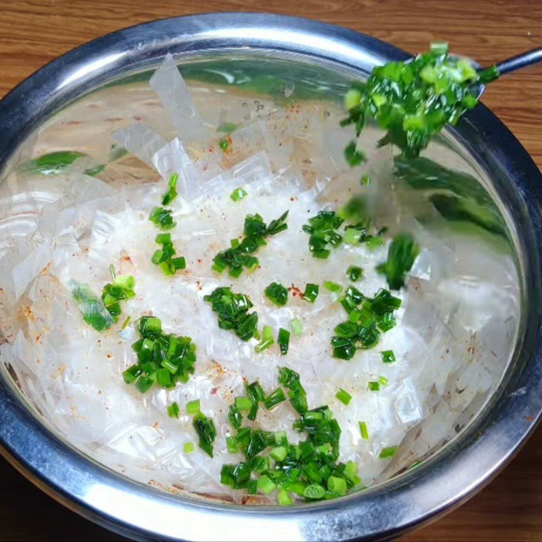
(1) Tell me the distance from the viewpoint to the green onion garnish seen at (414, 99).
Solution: Roughly 56.9 cm.
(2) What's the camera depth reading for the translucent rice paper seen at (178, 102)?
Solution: 64.3 cm from the camera.
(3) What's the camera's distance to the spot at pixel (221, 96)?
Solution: It's about 65.1 cm away.
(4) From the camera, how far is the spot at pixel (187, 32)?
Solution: I'd say 61.8 cm.
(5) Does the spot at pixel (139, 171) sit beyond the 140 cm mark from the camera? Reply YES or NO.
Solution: NO.
